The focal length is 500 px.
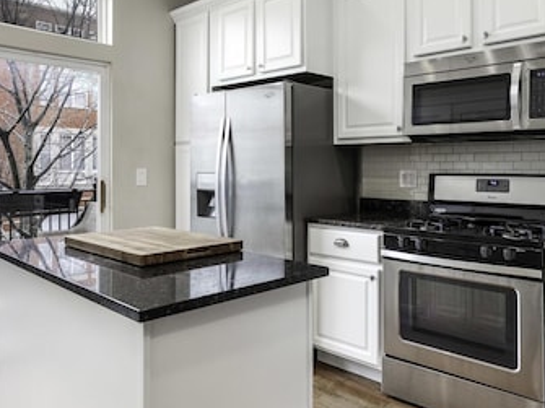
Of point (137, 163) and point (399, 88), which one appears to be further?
point (137, 163)

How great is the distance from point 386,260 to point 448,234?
0.39 meters

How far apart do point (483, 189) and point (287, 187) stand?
1.14 metres

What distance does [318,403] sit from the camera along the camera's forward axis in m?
2.75

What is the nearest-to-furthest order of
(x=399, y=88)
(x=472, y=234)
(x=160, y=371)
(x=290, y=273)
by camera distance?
1. (x=160, y=371)
2. (x=290, y=273)
3. (x=472, y=234)
4. (x=399, y=88)

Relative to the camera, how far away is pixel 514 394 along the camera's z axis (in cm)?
238

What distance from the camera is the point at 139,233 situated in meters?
2.03

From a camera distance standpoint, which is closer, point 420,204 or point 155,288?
point 155,288

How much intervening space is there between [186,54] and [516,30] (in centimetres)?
242

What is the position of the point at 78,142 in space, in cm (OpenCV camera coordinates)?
(-141, -45, 354)

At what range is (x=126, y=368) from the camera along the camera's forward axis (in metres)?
1.29

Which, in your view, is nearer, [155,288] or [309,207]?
[155,288]

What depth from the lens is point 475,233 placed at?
2464mm

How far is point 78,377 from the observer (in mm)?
1490

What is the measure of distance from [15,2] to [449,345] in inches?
133

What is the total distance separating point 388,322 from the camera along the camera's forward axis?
2.79m

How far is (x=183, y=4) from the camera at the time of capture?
13.2 ft

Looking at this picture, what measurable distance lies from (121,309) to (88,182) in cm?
265

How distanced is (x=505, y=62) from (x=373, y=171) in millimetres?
1204

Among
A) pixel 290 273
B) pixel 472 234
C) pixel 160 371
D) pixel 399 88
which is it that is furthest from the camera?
pixel 399 88

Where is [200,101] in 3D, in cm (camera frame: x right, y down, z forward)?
(-53, -75, 357)

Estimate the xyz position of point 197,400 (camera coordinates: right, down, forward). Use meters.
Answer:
(-0.20, 0.52, 1.36)

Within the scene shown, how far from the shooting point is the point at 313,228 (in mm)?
3134
